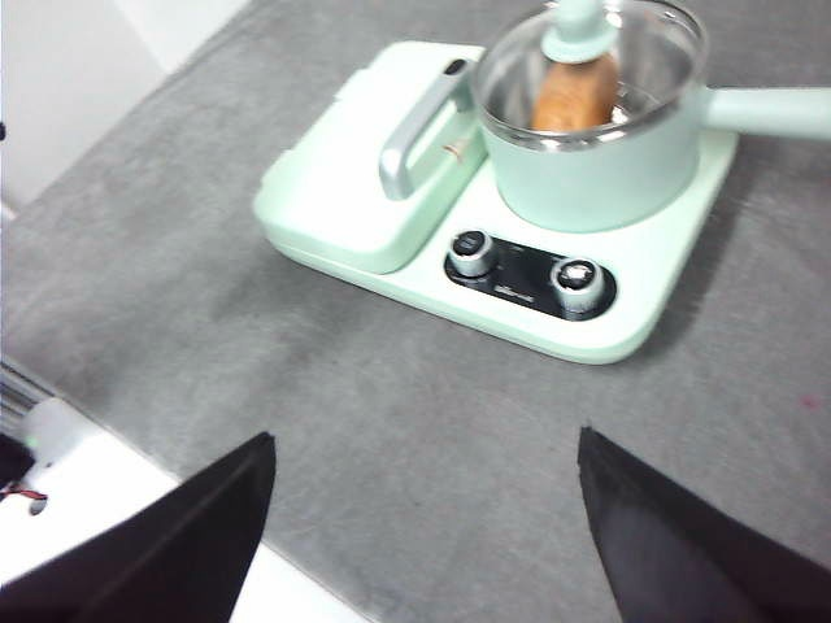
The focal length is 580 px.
Question: Is the gripper going to be short of the knob @ 474,256 even after moving 0.24 metres in the direction it points?
Answer: Yes.

Question: Along the gripper's forward direction, how far do the fingertips have left to the orange-brown potato? Round it. Answer in a sentence.
Answer: In the pointing direction, the distance still to close between the jaws and the orange-brown potato is 0.32 metres.

Question: is the orange-brown potato more right than the gripper fingers
Answer: Yes.

